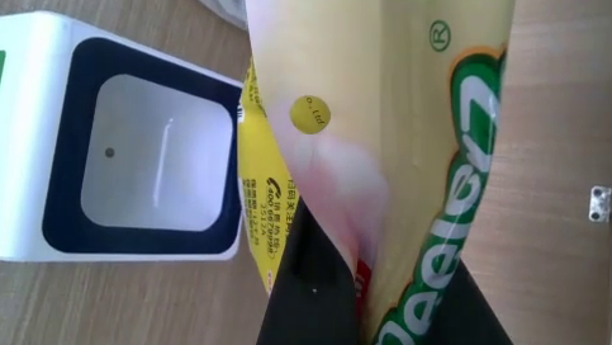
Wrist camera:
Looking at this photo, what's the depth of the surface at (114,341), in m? About 0.236 meters
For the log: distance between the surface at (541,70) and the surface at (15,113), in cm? About 39.3 centimeters
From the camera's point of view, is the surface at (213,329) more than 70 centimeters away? No
